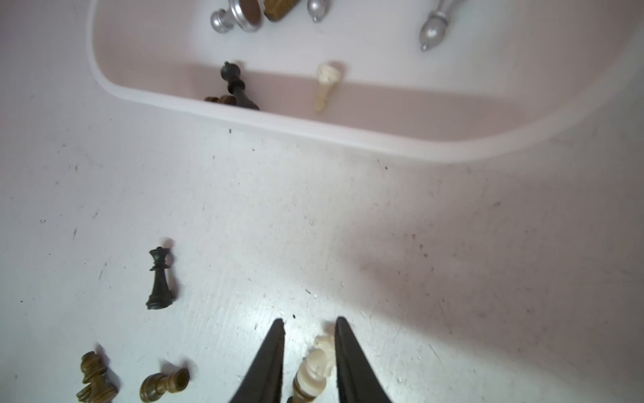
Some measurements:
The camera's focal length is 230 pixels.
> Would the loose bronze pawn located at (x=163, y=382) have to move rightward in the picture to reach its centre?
Yes
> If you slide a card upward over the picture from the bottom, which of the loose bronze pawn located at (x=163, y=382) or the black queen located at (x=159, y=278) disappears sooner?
The loose bronze pawn
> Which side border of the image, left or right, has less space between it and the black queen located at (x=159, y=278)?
Left
